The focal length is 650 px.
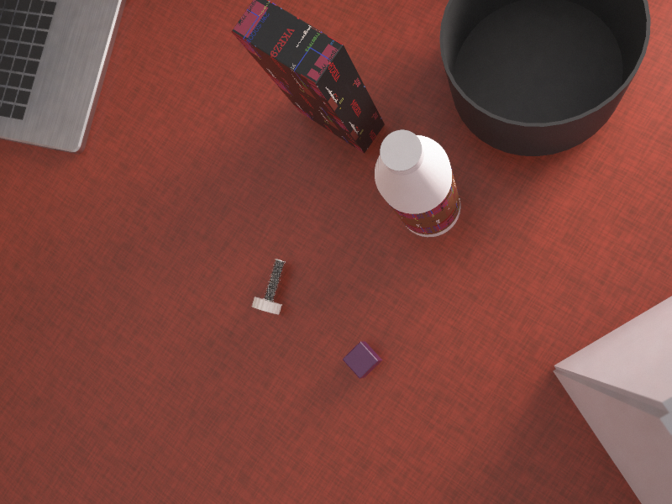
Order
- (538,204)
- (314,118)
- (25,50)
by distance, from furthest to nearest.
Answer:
(25,50)
(314,118)
(538,204)

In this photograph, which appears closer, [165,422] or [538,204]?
[538,204]

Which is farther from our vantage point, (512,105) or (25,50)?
(25,50)

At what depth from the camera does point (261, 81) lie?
0.710 metres

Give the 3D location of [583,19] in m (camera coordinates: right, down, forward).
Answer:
(0.241, -0.226, 0.629)

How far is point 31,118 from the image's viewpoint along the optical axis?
0.764 metres

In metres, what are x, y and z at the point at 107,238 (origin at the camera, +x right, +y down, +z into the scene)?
(-0.257, -0.016, 0.729)

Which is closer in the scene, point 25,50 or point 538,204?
point 538,204

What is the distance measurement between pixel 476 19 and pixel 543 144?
15.4cm

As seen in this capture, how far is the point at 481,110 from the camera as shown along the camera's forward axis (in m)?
0.548

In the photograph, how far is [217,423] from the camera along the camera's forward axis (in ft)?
2.186

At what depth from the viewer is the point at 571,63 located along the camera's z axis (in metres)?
0.626

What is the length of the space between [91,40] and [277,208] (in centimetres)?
31.2

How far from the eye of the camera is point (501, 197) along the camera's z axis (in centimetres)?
62.8

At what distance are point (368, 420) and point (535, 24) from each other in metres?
0.423

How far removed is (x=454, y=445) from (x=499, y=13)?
428 millimetres

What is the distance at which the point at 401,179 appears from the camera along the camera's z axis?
48.1 centimetres

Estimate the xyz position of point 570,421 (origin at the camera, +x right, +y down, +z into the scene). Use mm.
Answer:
(212, 153, 584)

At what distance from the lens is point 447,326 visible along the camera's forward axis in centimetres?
62.3

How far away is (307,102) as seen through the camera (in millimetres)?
595

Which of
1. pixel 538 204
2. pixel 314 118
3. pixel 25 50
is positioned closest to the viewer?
pixel 538 204

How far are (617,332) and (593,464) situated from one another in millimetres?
128

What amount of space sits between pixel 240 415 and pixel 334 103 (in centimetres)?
33.0
